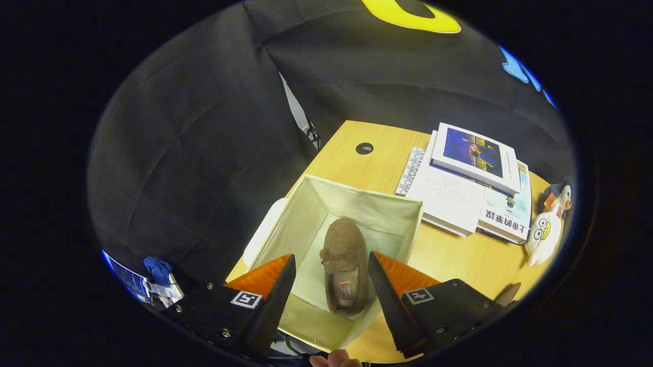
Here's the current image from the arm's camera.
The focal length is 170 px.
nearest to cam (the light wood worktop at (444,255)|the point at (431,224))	the light wood worktop at (444,255)
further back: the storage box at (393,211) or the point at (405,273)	the storage box at (393,211)
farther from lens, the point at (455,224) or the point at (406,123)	the point at (406,123)
